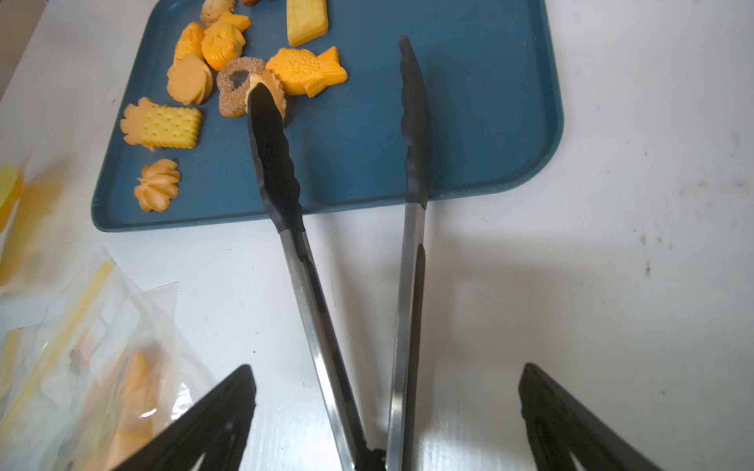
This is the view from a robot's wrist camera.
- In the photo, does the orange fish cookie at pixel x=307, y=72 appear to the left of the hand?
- Yep
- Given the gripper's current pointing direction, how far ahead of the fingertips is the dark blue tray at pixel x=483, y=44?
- 0.142 metres
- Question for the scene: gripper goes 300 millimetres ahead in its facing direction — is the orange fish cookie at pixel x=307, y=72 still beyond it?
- Nope
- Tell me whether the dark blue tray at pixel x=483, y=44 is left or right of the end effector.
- Right
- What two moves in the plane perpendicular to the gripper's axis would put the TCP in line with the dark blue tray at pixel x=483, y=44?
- Right: 0.064 metres; up: 0.112 metres
